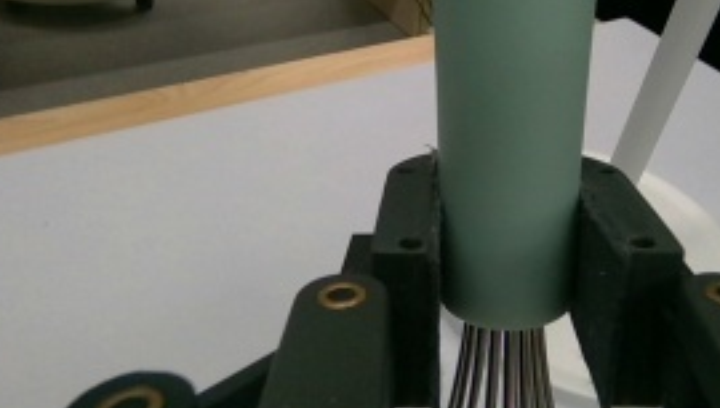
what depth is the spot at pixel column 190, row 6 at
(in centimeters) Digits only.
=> 196.1
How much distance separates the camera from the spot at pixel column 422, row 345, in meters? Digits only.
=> 0.080
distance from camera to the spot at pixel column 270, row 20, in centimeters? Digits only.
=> 192.0
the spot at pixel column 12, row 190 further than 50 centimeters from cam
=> nope
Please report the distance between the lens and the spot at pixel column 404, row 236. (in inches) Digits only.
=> 3.2
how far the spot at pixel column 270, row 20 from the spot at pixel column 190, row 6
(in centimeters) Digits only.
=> 27.1
